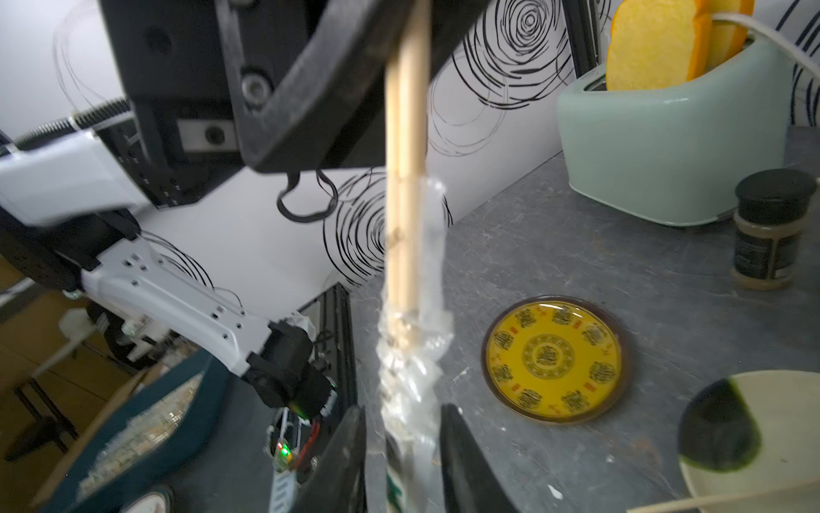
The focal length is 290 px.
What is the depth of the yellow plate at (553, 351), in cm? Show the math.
Physical size: about 14.3 cm
Edge pixels: (555, 296), (555, 423)
Size in the image = 423 - 296 = 127 px
Depth = focal length * physical size / size in the image = 290 * 14.3 / 127 = 32.7 cm
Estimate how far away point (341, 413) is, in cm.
42.4
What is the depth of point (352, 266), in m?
0.721
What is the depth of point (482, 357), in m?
0.358
